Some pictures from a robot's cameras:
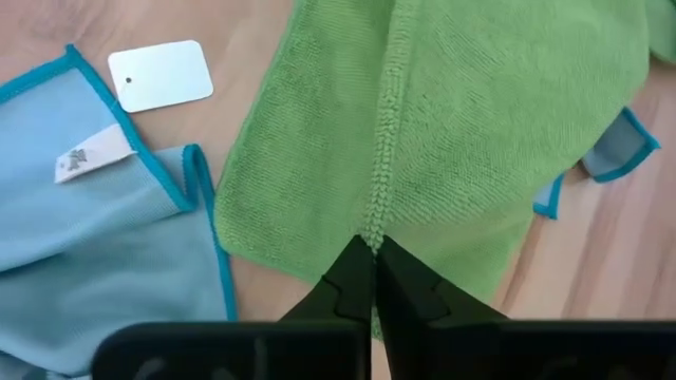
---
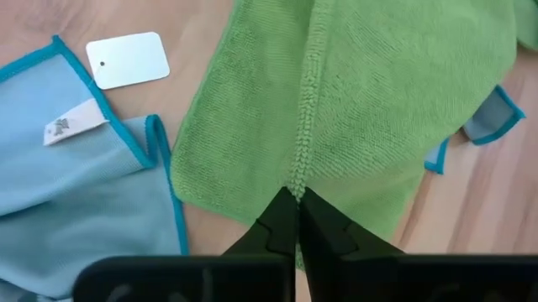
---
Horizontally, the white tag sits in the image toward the left.
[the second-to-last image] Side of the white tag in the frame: left.
